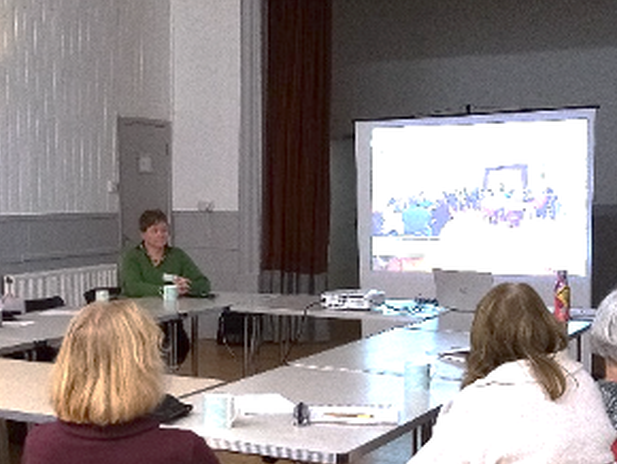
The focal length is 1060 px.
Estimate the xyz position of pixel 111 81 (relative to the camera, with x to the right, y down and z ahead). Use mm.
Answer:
(-1571, -1195, 8446)

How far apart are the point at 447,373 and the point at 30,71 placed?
16.3ft

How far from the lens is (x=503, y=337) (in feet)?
8.19

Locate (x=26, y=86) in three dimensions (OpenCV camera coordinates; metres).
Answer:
(-2.02, -1.04, 7.52)

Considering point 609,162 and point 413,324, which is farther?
point 609,162

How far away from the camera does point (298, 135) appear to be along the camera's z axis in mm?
8849

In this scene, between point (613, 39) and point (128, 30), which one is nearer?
point (128, 30)

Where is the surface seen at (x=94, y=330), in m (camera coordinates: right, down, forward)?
(-0.44, 0.20, 2.15)

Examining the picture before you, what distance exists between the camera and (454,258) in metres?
7.30

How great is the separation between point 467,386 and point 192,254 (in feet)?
22.2

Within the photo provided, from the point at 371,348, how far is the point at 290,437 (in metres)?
1.59

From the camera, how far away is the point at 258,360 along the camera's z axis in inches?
290

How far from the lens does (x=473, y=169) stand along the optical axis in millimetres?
7228

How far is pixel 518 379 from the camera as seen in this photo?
2.38 meters

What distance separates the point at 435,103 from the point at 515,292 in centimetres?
854

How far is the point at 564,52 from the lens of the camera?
10.4 metres

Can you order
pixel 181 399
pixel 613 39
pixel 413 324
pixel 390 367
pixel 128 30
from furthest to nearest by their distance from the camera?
1. pixel 613 39
2. pixel 128 30
3. pixel 413 324
4. pixel 390 367
5. pixel 181 399

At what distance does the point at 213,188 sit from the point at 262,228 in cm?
56

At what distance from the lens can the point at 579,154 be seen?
6930mm

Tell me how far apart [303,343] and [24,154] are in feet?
9.04

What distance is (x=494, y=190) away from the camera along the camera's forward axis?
7.19m

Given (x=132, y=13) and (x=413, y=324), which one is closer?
(x=413, y=324)

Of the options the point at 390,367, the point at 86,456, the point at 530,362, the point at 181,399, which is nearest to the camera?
the point at 86,456
